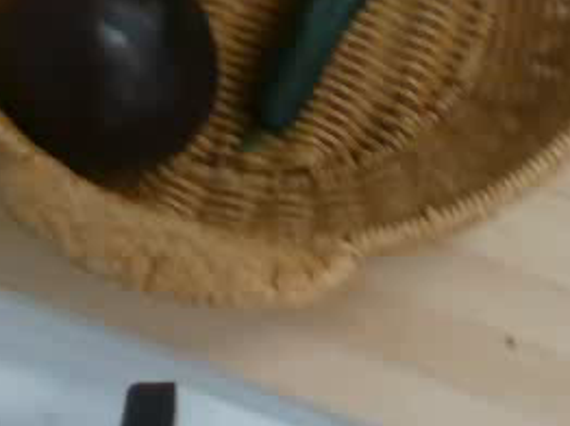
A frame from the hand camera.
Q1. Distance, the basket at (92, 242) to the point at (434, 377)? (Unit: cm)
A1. 14.7

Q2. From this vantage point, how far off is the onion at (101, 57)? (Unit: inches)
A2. 16.3

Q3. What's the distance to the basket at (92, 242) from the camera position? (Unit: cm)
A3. 37.5

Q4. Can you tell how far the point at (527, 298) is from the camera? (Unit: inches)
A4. 18.6

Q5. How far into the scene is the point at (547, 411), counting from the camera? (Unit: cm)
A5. 46.1

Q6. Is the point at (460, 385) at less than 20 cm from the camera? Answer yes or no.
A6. no

